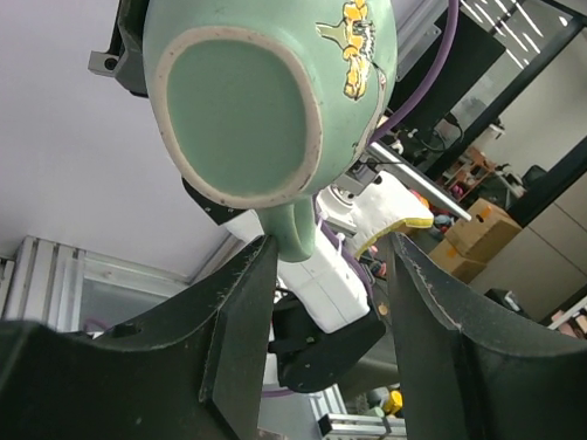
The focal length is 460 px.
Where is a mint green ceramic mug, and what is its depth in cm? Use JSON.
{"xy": [269, 29], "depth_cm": 9.9}
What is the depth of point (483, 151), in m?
4.811
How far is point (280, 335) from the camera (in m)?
0.474
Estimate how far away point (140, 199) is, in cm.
71.9
